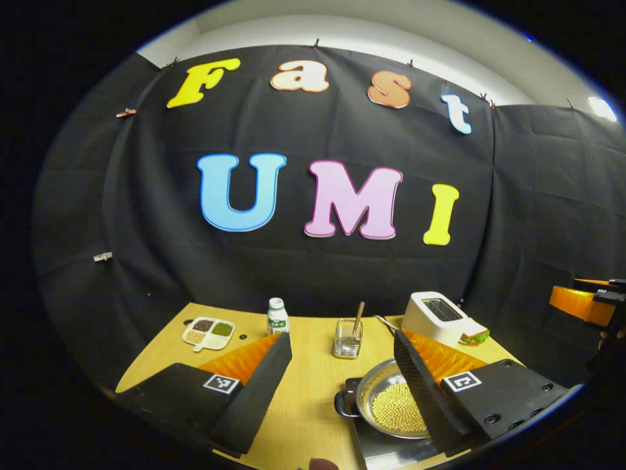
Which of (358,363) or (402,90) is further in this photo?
(402,90)

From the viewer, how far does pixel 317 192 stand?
2.351 feet

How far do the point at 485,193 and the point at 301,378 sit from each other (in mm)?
1153

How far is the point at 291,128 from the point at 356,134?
237mm

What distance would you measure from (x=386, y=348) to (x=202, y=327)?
0.600m

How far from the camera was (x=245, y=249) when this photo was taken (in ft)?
2.421

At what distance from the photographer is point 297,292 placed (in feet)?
2.597

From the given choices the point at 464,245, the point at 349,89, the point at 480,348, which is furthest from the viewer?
the point at 464,245

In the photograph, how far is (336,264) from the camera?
0.782 meters

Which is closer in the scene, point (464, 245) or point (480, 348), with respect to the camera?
point (480, 348)

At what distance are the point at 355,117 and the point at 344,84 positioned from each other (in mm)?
193

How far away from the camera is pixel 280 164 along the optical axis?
686mm

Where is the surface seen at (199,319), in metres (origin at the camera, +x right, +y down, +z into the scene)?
(-0.413, 0.333, 0.610)

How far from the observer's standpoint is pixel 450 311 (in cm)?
46.0

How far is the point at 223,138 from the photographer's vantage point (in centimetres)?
63.7

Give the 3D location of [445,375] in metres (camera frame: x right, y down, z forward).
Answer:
(0.060, 0.077, 0.063)

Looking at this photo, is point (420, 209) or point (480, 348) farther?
point (420, 209)

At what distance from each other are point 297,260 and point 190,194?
1.610ft

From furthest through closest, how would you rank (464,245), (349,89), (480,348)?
1. (464,245)
2. (349,89)
3. (480,348)

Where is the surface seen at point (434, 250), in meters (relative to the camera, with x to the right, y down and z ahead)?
(0.520, 0.074, 0.786)

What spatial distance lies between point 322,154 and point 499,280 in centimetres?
99.0

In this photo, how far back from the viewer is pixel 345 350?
49.2 centimetres

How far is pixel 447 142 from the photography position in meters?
0.701
